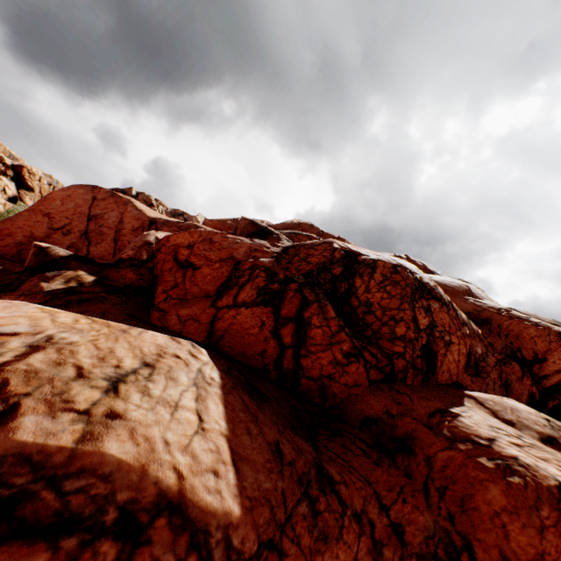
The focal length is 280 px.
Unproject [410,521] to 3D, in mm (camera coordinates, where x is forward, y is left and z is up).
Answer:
(7836, -3636, -6746)

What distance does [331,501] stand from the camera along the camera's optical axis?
278 inches

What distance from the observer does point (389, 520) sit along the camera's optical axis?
778 centimetres

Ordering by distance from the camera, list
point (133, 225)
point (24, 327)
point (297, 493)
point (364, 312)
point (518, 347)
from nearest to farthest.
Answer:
point (24, 327) < point (297, 493) < point (364, 312) < point (518, 347) < point (133, 225)

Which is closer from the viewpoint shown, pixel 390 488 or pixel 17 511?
pixel 17 511

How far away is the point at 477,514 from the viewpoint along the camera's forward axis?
7.68m

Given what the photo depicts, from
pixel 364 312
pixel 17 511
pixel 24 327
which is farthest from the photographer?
pixel 364 312

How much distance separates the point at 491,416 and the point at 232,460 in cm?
1142

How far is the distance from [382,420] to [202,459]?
778 centimetres

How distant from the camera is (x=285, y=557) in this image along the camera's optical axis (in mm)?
5867

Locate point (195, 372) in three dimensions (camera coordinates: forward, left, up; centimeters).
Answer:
(681, 205, -224)

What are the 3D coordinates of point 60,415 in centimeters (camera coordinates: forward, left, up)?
(440, 344, -212)

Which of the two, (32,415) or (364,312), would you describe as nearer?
(32,415)

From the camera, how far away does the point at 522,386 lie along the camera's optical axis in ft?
58.4

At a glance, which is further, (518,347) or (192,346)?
(518,347)

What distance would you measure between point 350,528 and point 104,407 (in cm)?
664

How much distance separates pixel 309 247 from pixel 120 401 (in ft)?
39.7

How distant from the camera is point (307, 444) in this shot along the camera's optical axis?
7859mm

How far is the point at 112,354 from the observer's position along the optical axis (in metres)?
5.97

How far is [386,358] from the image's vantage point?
12.2 metres

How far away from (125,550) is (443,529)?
27.2 ft

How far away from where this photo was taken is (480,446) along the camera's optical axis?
9.00 m

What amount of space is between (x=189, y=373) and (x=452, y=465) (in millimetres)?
8463
